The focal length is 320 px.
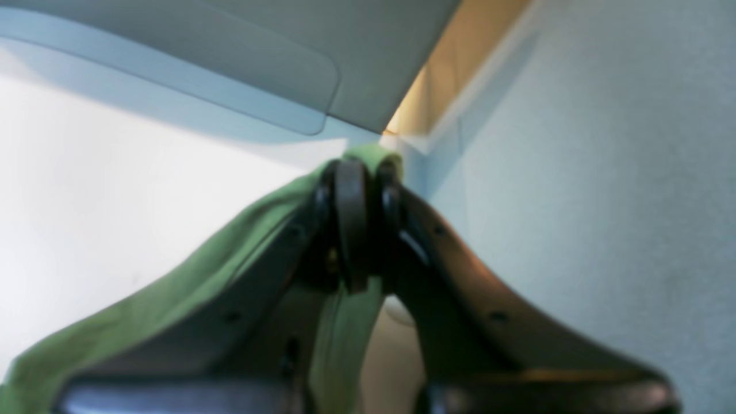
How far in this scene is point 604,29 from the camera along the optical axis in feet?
0.892

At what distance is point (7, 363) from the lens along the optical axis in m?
0.242

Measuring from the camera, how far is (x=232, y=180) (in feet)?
1.299

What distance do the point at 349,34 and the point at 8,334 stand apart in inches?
17.65

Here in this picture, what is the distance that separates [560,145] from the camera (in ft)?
0.917

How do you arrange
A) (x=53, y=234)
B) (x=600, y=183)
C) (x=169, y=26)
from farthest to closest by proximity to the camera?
(x=169, y=26)
(x=53, y=234)
(x=600, y=183)

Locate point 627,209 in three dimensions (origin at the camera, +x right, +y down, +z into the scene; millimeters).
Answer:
(175, 1, 211)

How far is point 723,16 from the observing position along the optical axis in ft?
0.626

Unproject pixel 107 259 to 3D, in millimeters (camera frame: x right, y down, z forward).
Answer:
(-254, 50, 303)

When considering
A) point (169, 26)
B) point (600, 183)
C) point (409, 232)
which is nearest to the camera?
point (409, 232)

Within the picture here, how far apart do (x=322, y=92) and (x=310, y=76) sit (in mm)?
29

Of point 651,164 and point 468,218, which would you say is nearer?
point 651,164

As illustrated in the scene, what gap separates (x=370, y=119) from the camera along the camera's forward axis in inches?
20.09

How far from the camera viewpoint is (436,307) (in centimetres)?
7.3

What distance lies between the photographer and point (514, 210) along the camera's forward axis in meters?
0.310

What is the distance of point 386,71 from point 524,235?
0.945 ft

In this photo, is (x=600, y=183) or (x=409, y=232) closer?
(x=409, y=232)

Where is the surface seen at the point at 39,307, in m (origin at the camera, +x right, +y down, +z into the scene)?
(-0.284, 0.086, 0.266)

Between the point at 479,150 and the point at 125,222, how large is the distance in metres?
0.409

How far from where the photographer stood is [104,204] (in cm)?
32.5

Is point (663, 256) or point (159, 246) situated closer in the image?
point (663, 256)

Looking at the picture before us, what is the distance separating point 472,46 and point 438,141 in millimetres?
159

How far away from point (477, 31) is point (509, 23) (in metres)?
0.093
